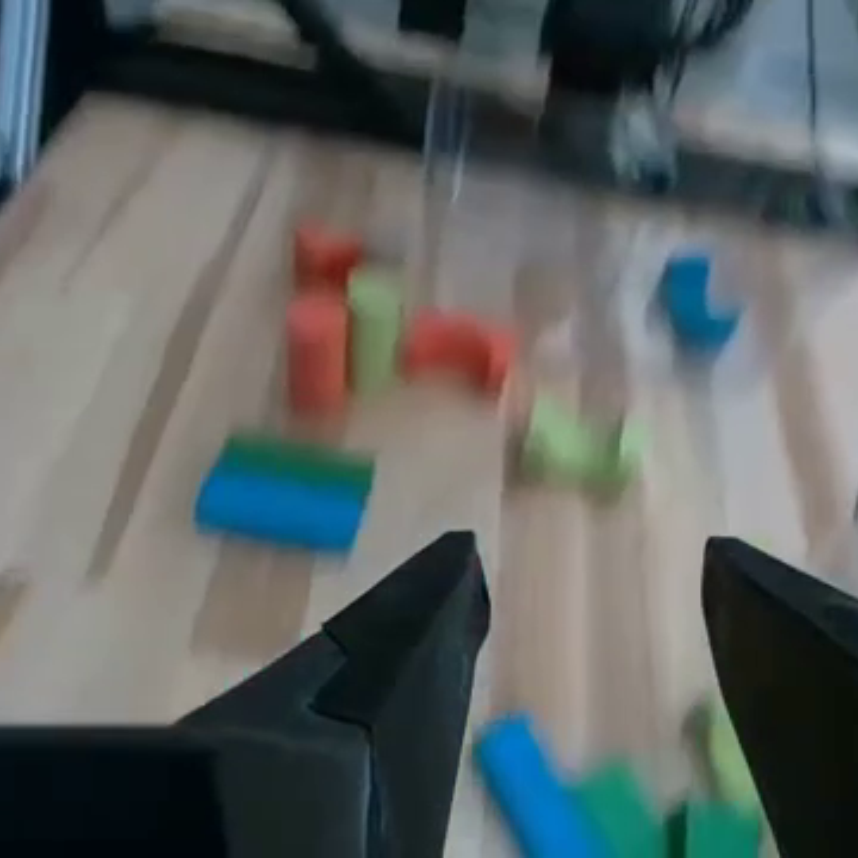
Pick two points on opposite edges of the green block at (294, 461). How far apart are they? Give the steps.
Actual size ≈ 7.6 cm
Edges: (224, 446), (373, 478)
Size in the image = √((373 - 224)² + (478 - 446)²) = 152 px
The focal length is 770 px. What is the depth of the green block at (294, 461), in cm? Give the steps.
Distance from the camera = focal length · actual size / size in the image = 770 · 7.6 / 152 = 38.5 cm
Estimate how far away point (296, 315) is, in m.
0.382
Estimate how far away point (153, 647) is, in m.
0.330
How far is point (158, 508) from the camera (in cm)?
37.0
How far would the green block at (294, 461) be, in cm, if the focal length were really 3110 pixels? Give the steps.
Distance from the camera = focal length · actual size / size in the image = 3110 · 7.6 / 152 = 155.5 cm
